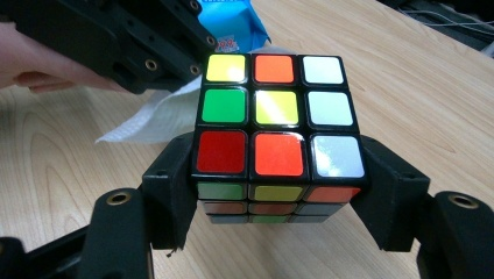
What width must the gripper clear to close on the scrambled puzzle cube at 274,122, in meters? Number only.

0.049

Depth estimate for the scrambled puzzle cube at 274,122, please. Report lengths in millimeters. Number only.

77

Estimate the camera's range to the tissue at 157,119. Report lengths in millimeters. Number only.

125

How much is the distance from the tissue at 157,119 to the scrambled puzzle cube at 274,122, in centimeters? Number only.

7.1

